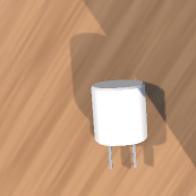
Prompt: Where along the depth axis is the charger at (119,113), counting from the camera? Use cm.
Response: 22.1 centimeters.

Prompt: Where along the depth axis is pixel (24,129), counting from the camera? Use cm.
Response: 25.2 centimeters.

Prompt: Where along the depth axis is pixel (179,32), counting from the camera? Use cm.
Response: 23.7 centimeters.

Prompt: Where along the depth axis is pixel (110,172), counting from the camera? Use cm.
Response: 25.5 centimeters.

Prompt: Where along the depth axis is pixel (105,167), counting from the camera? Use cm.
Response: 25.4 centimeters.

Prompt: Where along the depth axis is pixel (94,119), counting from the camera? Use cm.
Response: 23.0 centimeters.

